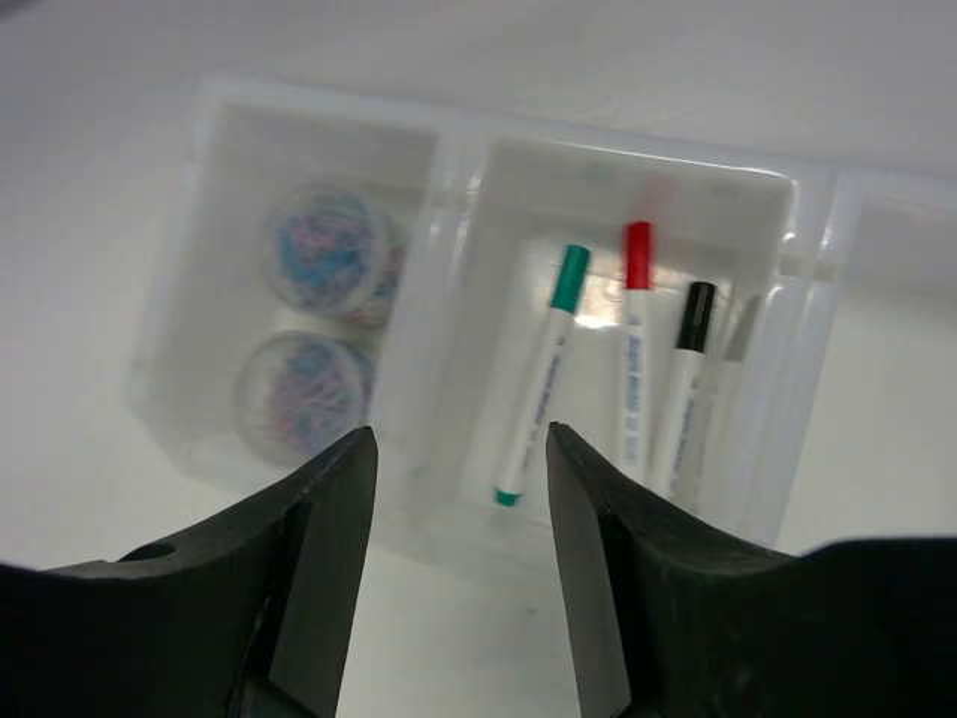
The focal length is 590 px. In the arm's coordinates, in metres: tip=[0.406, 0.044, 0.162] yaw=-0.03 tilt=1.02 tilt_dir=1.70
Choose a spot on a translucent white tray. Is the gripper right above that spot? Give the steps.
Translucent white tray: pixel (494, 190)
Spot straight below the gripper: (545, 439)
Error right in the picture ≈ -0.005 m
Error up in the picture ≈ 0.093 m
Picture right, in the arm's axes = (cos(yaw), sin(yaw)) = (cos(-0.03), sin(-0.03)) = (1.000, -0.030)
Picture up, in the arm's axes = (-sin(yaw), cos(yaw)) = (0.030, 1.000)
Move = error right * picture right + error up * picture up = -0.005 * (1.000, -0.030) + 0.093 * (0.030, 1.000) = (-0.002, 0.093) m
Target = tip + move = (0.406, 0.044) + (-0.002, 0.093) = (0.404, 0.137) m
Length of the move = sqrt((-0.002)^2 + 0.093^2) = 0.093 m
Lined up (within 0.02 m)? 0.093 >= 0.02, so no
